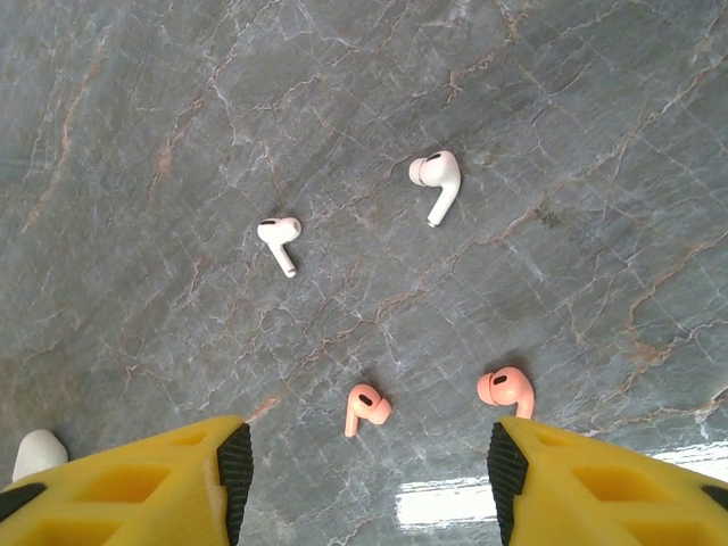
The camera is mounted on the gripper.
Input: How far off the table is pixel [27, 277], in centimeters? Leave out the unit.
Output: 0.0
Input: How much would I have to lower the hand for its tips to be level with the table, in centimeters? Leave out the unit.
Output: 11.7
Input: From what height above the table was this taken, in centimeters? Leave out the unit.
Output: 19.8
